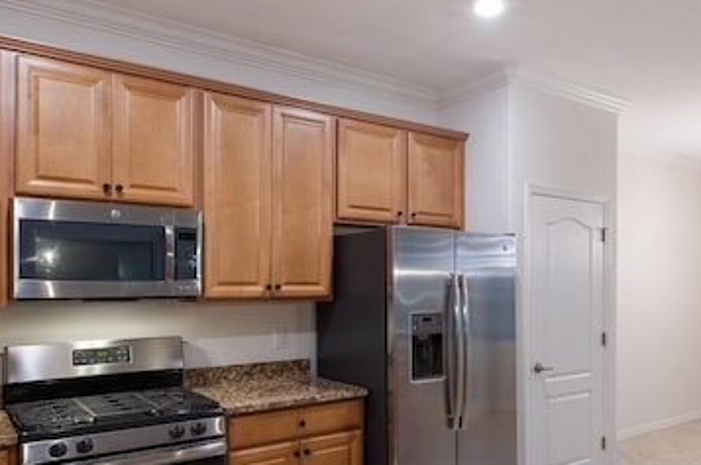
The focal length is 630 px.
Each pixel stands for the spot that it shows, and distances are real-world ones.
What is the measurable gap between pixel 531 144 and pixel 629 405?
3.11 meters

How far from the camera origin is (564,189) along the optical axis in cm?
398

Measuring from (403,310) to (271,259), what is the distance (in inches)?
28.3

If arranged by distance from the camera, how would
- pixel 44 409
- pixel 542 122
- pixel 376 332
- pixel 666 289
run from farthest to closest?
pixel 666 289 → pixel 542 122 → pixel 376 332 → pixel 44 409

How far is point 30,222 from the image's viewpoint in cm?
268

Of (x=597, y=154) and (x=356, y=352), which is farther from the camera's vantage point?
(x=597, y=154)

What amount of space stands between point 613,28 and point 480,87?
99 centimetres

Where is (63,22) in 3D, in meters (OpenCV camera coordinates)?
(-1.30, -0.96, 3.12)

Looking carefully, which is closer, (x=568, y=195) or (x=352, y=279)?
(x=352, y=279)

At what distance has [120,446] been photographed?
100 inches

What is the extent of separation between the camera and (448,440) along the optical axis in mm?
3247

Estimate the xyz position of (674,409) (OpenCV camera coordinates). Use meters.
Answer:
(3.28, 1.78, 5.95)

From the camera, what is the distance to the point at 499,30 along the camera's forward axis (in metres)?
3.22

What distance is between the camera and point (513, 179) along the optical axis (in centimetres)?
376

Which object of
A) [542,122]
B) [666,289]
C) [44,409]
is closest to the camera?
[44,409]

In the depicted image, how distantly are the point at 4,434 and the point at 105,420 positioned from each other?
1.08 feet

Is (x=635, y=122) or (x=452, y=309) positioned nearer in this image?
(x=452, y=309)

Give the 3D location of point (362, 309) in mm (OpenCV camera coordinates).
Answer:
(72, 406, 3299)

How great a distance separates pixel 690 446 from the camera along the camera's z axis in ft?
17.0

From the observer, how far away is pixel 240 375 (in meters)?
3.47

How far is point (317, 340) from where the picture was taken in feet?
12.2

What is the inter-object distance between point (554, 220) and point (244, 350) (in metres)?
2.07

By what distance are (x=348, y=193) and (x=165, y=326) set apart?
1.18 metres
